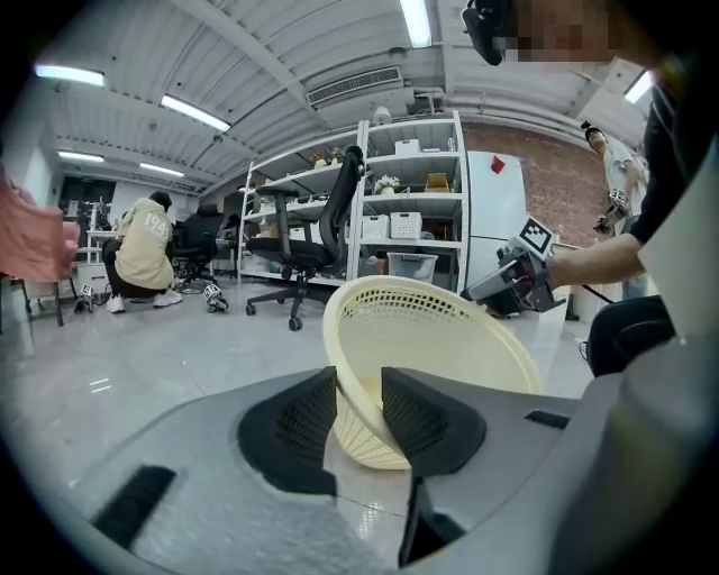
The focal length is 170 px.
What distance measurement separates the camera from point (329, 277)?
187.5 cm

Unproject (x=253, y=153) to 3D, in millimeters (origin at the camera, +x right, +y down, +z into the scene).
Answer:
(-2471, -3033, 3018)

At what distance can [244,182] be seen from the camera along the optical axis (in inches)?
133.50

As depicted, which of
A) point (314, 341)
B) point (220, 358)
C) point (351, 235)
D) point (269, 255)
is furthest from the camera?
point (351, 235)

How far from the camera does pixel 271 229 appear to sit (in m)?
2.067

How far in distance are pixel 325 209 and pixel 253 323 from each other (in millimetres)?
746

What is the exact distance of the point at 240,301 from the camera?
1.252 m

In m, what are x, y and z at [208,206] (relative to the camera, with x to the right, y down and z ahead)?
(-2.145, -1.089, 1.823)

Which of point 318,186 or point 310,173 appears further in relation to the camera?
point 318,186

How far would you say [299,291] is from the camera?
95.2 centimetres

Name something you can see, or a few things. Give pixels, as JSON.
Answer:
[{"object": "office chair", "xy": [310, 240]}]

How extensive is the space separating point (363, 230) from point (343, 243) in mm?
622

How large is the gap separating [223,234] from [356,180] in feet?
12.243

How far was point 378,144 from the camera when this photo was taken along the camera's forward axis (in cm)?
171.5

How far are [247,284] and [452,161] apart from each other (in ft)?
9.486

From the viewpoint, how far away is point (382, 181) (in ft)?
4.720

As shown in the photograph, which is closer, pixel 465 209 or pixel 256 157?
pixel 465 209

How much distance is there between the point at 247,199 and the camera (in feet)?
7.901
